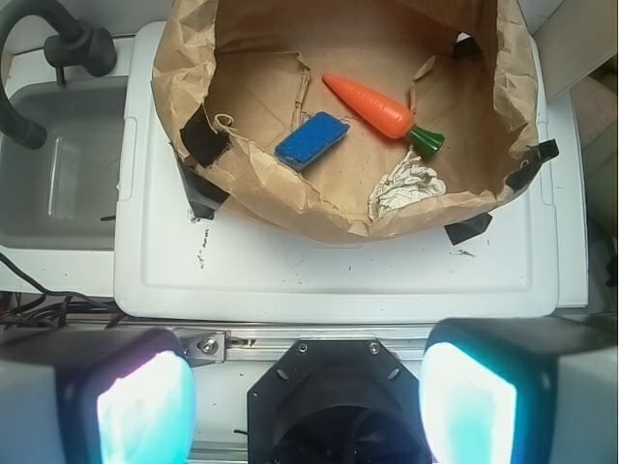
Please report the distance between the lens and the white board near [328, 271].
In this image, the depth of the white board near [328, 271] is roughly 28.4 cm.
Is the grey sink near [58, 164] set back farther from the camera than the blue sponge near [312, 140]?
Yep.
Tell me how far into the scene the carrot near [372, 107] sits, measured from the camera.
The depth at the carrot near [372, 107] is 27.5 cm.
From the camera, how far is the brown paper basin near [183, 77]?
The brown paper basin near [183, 77] sits 18.7 cm from the camera.
Which has the larger depth value, the spot at [218, 167] or the spot at [295, 41]?
Comparing how far the spot at [218, 167] and the spot at [295, 41] are from the camera, the farther is the spot at [295, 41].
